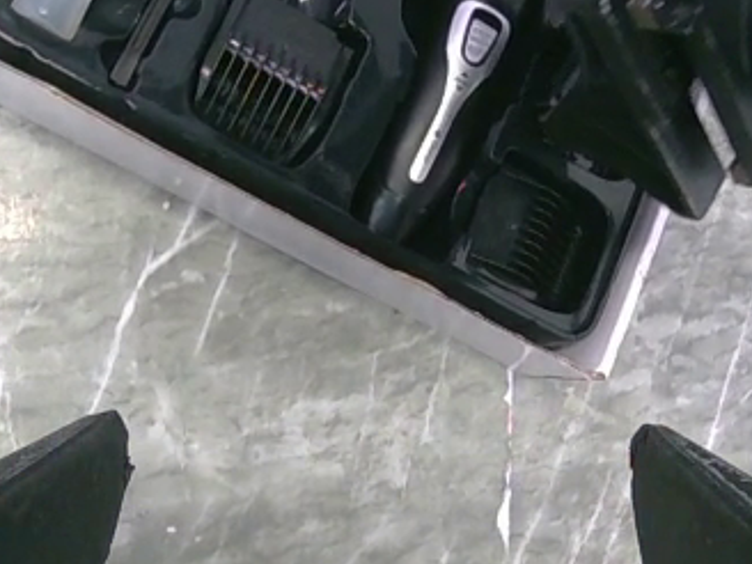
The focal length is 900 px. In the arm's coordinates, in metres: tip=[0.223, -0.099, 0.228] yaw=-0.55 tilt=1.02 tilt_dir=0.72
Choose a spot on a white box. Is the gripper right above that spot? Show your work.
White box: at (590, 358)
Spot straight below the gripper: (155, 408)
Offset right in the picture ≈ 0.159 m
Offset up in the picture ≈ 0.020 m
Picture right, in the arm's axes = (cos(yaw), sin(yaw)) = (cos(-0.55), sin(-0.55)) = (0.853, -0.523)
Picture up, in the arm's axes = (-sin(yaw), cos(yaw)) = (0.523, 0.853)
Move = offset right · picture right + offset up · picture up = 0.159 · (0.853, -0.523) + 0.020 · (0.523, 0.853) = (0.146, -0.066) m
Target = tip + move = (0.223, -0.099) + (0.146, -0.066) = (0.369, -0.165) m
Distance to move = √(0.146² + (-0.066)²) = 0.160 m
Lined up (within 0.02 m)? 0.160 ≥ 0.02, so no
